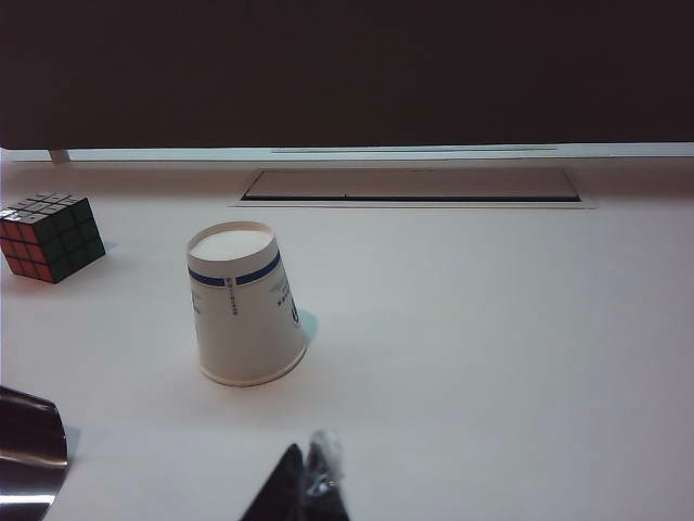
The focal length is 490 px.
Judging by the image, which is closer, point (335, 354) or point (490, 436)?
point (490, 436)

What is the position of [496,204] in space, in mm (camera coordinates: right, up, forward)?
(151, 57, 521)

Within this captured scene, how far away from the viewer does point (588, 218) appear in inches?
18.91

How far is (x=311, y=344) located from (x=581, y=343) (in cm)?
18.1

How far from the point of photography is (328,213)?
525 mm

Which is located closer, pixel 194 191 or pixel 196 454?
pixel 196 454

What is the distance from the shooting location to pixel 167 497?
0.816ft

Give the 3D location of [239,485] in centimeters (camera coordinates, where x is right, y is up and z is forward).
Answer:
(-5.8, -11.5, 25.2)

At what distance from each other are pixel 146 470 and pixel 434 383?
0.168 m

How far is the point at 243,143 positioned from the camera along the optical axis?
659mm

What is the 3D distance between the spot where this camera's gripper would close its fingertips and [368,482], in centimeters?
17.2

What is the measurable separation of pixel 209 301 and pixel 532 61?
465 millimetres

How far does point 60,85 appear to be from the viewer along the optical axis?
0.649 metres

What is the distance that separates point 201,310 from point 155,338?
8.6 centimetres

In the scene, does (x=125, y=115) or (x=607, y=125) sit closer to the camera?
(x=607, y=125)

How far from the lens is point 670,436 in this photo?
262 mm

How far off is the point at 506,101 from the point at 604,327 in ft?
1.112

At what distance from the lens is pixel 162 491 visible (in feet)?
0.827

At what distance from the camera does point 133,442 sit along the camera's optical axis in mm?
279

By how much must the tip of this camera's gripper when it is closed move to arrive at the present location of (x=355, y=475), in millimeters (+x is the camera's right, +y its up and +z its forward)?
(10, -74, 158)

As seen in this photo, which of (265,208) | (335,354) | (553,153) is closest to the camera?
(335,354)

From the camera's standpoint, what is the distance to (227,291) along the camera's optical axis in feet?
0.928

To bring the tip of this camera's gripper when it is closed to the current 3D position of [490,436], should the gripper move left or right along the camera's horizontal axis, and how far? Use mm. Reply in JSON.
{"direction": "right", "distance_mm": 84}

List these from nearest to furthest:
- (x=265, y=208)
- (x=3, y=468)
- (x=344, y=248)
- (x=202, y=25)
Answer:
(x=3, y=468)
(x=344, y=248)
(x=265, y=208)
(x=202, y=25)

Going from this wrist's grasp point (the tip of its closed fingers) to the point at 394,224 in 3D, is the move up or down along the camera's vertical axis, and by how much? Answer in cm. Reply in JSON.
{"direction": "up", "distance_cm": 7.2}

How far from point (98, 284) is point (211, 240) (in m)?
0.184

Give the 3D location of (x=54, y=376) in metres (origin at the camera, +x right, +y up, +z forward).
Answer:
(-0.199, -0.078, 0.330)
